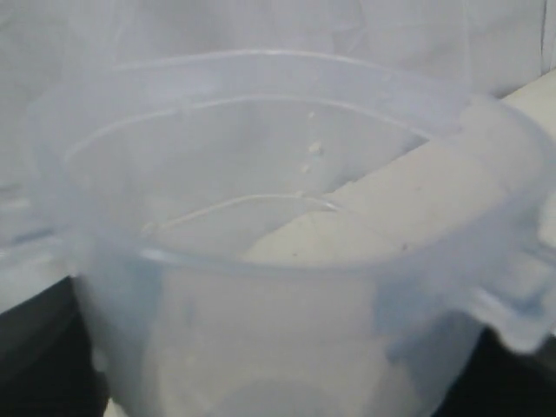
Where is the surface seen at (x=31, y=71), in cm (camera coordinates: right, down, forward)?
(-18.0, -8.7, 31.8)

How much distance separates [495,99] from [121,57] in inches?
20.26

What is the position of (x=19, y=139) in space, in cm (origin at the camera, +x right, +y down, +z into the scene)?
(-19.3, -3.7, 32.6)

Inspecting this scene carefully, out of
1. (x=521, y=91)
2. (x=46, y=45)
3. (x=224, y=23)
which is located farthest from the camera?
(x=521, y=91)

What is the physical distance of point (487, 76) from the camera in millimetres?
653

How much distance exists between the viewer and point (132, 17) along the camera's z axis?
35.1cm

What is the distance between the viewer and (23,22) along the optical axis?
1.013 ft

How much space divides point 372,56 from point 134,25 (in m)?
0.28

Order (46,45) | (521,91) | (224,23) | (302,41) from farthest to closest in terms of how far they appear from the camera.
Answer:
(521,91) > (302,41) > (224,23) > (46,45)

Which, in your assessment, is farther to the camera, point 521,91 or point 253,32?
point 521,91

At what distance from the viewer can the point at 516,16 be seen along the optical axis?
0.66 metres

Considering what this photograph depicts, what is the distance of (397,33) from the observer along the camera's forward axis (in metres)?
0.53

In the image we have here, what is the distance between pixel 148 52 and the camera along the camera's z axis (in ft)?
1.19

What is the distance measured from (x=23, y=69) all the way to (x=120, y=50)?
0.07m

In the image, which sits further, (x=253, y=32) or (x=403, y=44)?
(x=403, y=44)

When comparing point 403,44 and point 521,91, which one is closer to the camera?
point 403,44

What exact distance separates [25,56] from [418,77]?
454 millimetres

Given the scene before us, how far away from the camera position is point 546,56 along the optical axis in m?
0.72

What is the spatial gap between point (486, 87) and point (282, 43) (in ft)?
1.25

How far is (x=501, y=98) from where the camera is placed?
684mm

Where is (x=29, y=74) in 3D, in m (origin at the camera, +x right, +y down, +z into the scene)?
(-0.181, -0.084, 0.318)

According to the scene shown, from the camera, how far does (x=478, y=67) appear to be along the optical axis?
635mm

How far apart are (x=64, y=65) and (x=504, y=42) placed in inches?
24.31
